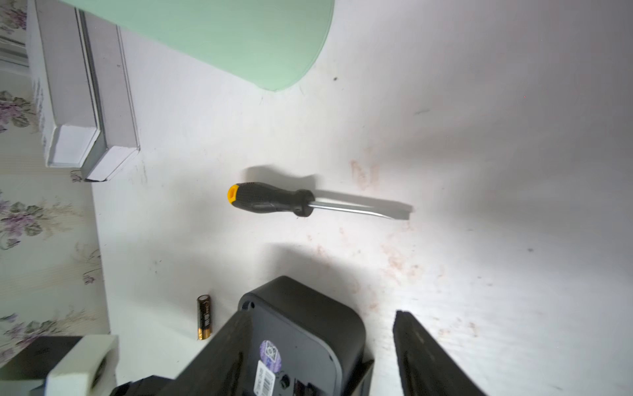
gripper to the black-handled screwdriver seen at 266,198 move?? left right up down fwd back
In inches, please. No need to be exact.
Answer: left by 2 inches, up by 0 inches, forward by 4 inches
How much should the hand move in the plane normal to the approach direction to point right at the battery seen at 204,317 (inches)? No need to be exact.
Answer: left by 6 inches, down by 6 inches
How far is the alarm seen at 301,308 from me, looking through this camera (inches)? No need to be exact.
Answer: 7 inches
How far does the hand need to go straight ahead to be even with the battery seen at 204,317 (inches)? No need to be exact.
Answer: 5 inches
